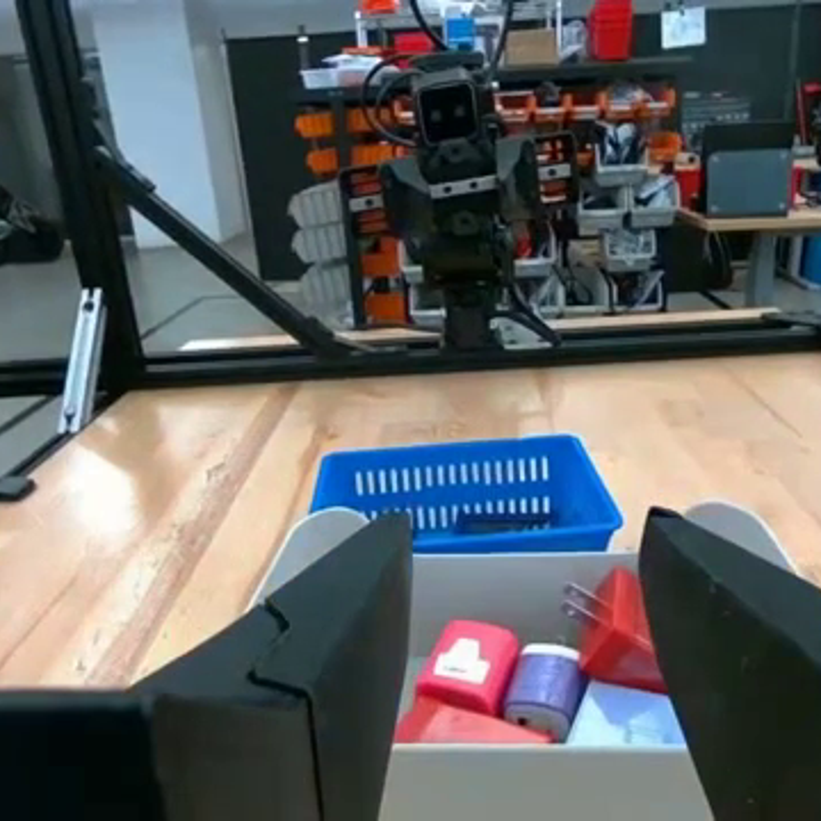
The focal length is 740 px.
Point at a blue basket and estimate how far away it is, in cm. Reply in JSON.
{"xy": [473, 489], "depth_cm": 43.7}
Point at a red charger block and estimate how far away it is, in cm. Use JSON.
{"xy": [466, 673], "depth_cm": 28.9}
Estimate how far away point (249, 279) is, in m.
0.71
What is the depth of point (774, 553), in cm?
27.7
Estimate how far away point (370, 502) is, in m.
0.44
